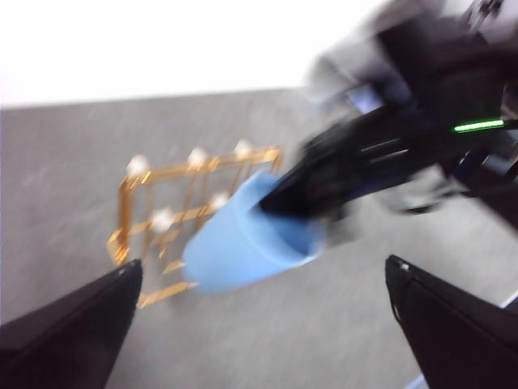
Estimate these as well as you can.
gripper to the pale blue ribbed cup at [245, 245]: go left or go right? left
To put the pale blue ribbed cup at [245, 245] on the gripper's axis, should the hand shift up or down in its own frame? down
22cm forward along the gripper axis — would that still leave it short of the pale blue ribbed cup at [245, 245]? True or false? false
